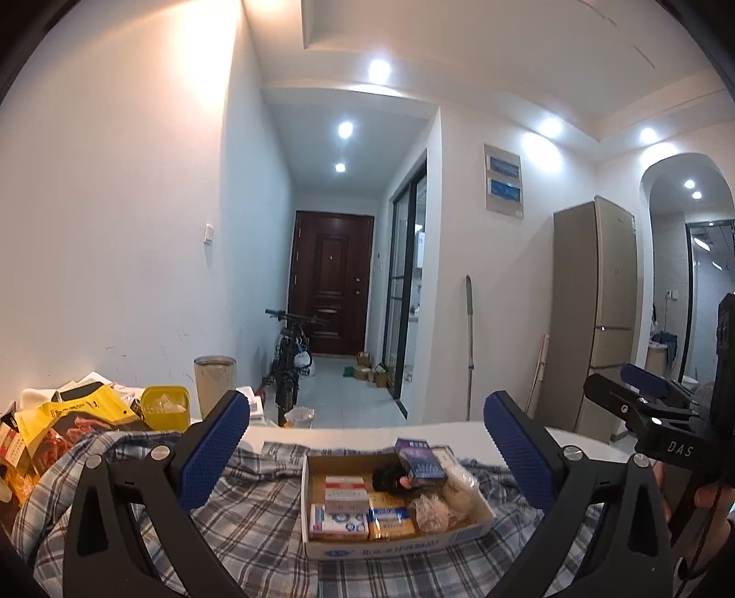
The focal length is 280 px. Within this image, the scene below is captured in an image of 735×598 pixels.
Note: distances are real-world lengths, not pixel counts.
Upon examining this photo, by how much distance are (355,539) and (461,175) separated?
73.28 inches

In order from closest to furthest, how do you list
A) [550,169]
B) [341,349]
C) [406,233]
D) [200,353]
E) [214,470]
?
1. [214,470]
2. [200,353]
3. [550,169]
4. [406,233]
5. [341,349]

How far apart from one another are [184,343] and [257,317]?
1.355 meters

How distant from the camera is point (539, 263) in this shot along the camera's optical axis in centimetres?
169.9

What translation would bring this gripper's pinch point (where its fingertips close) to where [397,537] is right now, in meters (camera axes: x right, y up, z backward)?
(0.036, -0.238, -0.129)

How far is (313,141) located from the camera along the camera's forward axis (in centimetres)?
235.9

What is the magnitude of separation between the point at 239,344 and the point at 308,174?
2394 mm

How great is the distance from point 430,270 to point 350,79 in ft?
4.690

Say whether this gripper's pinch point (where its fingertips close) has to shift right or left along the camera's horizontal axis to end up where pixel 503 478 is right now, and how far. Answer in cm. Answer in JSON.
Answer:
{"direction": "right", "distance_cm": 22.5}

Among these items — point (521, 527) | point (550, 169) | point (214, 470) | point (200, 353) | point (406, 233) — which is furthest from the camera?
point (406, 233)

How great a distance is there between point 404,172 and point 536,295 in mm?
1720

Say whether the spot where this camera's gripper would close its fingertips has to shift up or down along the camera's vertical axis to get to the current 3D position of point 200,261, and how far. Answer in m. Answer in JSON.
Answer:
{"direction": "up", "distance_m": 0.271}

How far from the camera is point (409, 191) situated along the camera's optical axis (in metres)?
2.606

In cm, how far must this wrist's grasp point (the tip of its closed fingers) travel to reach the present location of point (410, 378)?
275.5

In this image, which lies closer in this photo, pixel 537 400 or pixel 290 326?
pixel 537 400

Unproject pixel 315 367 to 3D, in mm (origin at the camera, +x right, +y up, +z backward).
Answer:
(-673, -741, -3616)

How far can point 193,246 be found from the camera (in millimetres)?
1069

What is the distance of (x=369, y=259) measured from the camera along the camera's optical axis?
4237 mm

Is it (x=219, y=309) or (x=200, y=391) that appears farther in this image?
(x=219, y=309)

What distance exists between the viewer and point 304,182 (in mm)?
3535

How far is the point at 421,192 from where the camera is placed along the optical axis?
2.506 metres

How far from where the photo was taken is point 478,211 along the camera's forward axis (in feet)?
5.313

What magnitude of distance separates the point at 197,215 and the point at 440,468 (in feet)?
4.234

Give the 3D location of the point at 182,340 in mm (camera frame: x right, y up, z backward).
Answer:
(-798, -129, -1029)

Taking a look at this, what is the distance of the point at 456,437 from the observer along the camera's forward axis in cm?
57.3

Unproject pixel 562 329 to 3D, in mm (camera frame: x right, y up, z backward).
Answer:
(1344, -130, -1599)

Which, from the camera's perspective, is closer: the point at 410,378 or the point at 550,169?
the point at 550,169
